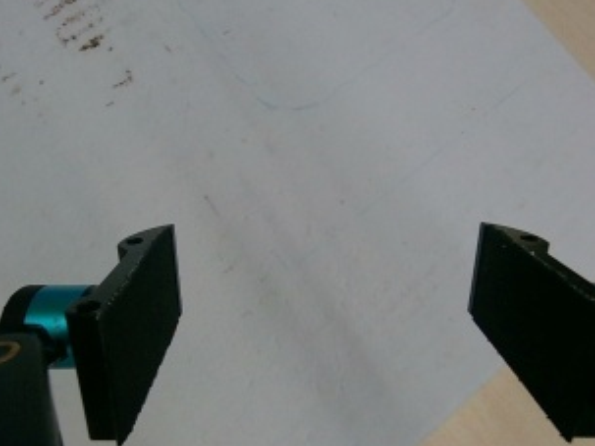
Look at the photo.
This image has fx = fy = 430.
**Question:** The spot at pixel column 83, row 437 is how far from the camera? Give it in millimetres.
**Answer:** Approximately 219 millimetres.

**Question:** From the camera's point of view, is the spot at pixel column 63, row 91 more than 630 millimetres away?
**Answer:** No.

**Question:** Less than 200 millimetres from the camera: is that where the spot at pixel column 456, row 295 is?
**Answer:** No.

